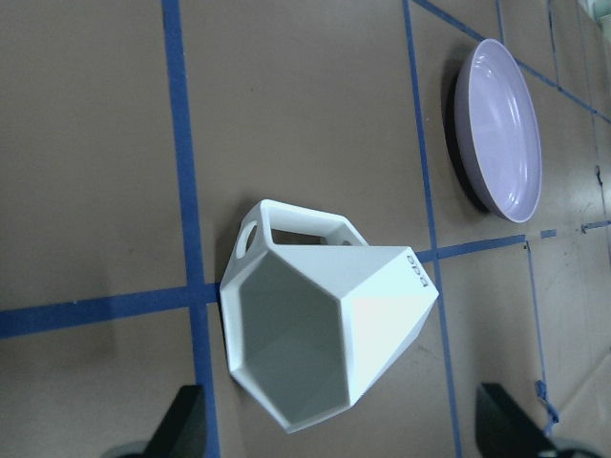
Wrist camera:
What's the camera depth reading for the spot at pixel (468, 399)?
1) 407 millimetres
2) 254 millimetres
1)
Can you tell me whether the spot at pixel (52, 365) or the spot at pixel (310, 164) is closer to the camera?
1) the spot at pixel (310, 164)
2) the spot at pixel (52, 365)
2)
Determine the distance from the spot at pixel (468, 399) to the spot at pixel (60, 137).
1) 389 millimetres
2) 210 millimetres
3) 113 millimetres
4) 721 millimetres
1)
